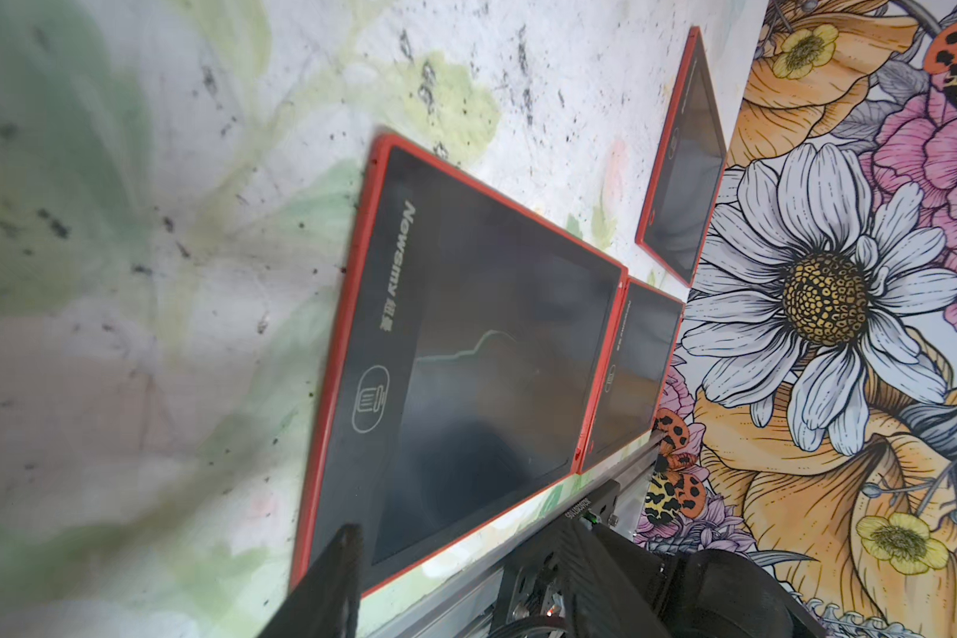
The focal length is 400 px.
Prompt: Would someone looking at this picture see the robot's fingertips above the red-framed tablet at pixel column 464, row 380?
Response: no

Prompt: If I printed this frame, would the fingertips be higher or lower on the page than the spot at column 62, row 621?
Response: higher

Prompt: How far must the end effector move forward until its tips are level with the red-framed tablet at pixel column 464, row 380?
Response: 7.3 centimeters

